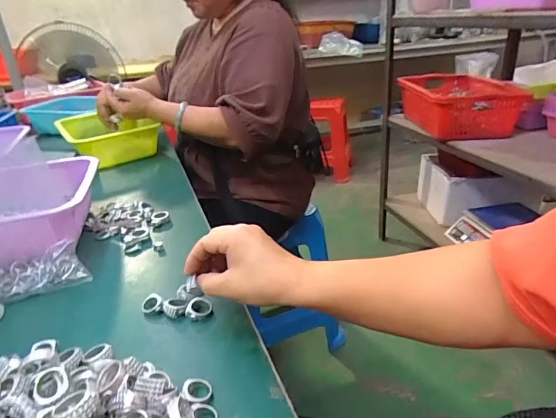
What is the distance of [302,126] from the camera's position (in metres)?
0.96

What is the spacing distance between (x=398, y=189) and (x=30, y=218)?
2094 millimetres

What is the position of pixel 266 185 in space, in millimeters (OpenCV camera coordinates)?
(-28, -58, 978)

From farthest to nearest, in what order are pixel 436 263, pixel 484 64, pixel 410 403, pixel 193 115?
pixel 484 64 > pixel 410 403 > pixel 193 115 > pixel 436 263

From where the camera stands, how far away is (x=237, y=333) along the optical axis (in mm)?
384

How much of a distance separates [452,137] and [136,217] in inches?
38.44

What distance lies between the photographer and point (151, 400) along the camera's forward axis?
11.26 inches

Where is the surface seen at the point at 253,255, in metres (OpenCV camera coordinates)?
(-0.022, 0.041, 0.356)

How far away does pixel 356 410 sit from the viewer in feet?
3.64

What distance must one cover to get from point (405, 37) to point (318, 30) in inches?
25.53

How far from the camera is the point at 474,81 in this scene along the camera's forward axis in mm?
1379

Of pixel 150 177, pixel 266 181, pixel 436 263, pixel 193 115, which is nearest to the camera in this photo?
pixel 436 263

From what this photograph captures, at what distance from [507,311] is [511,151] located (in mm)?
929

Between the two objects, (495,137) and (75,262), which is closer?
(75,262)

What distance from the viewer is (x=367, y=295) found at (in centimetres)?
33.8

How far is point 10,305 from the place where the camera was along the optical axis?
45.3 cm

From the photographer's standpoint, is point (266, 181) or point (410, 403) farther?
point (410, 403)

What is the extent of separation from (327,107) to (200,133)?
57.80 inches

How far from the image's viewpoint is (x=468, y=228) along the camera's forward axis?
4.401 feet

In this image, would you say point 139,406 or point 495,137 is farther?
point 495,137

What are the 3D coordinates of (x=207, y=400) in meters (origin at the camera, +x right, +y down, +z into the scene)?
(-0.054, 0.149, 0.311)

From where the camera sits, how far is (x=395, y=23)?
1.28 m

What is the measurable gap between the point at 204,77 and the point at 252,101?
0.534 feet
